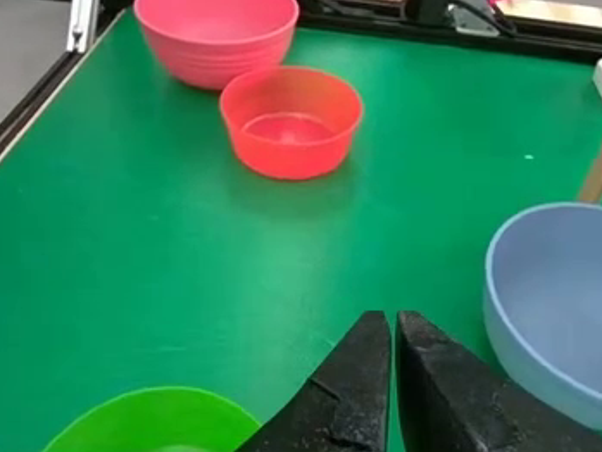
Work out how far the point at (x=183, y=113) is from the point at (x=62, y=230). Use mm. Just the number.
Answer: 175
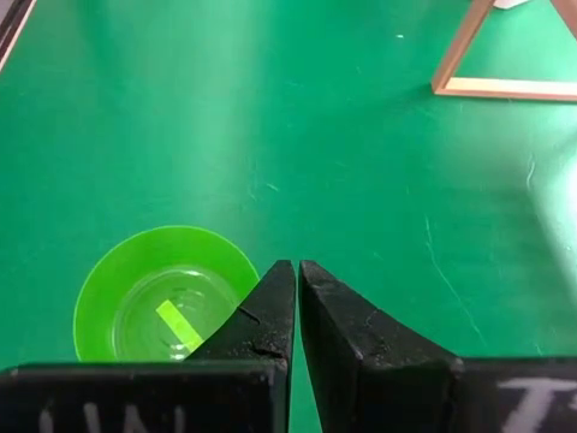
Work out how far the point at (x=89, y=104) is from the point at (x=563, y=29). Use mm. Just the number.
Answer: 609
